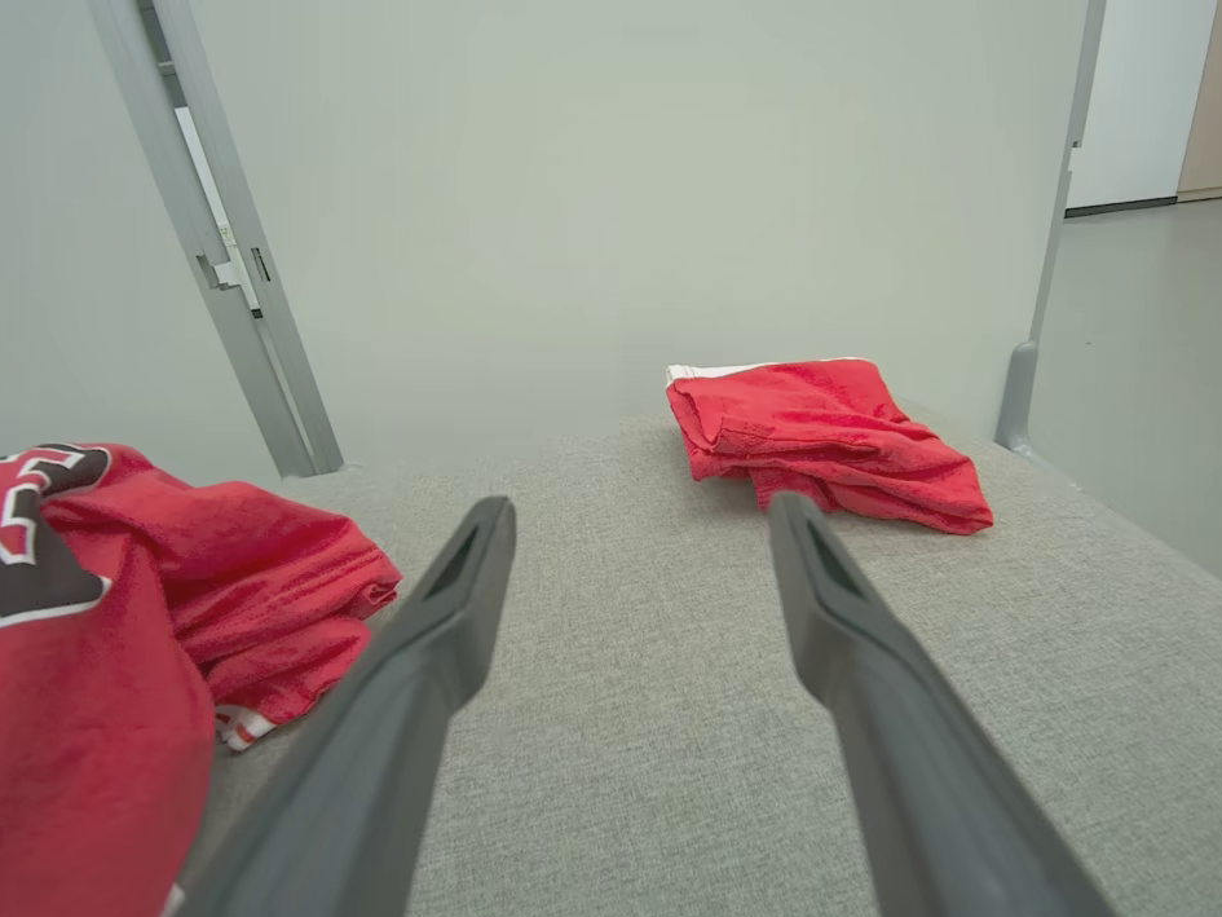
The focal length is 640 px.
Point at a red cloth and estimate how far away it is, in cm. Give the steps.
Location: (801, 424)
Endpoints: (677, 417), (958, 453)
Size in pixels = √((958 − 677)² + (453 − 417)²) = 283 px
Physical size ≈ 15.7 cm
Depth = focal length × physical size / size in pixels = 640 × 15.7 / 283 = 35.5 cm
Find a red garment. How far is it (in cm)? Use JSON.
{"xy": [82, 599], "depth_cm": 18.1}
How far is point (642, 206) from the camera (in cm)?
71.8
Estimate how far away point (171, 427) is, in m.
0.715
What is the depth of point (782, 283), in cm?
79.2
